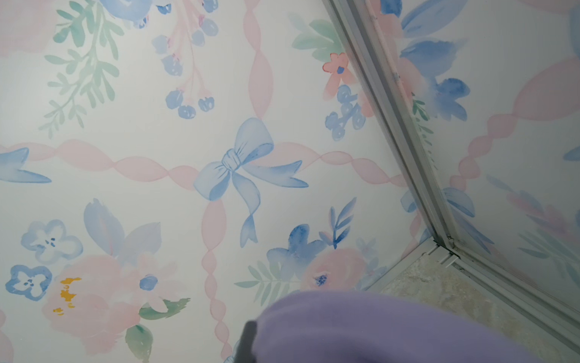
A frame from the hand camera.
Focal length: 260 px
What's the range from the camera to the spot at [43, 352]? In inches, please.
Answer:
14.9 inches.
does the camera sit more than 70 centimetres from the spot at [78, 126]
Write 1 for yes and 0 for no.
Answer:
0
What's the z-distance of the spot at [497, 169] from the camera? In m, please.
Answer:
0.360 metres.
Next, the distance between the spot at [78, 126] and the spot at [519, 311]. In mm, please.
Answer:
680 millimetres.
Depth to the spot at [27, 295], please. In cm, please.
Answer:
34.7 centimetres.
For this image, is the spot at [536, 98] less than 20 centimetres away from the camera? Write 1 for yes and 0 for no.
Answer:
0
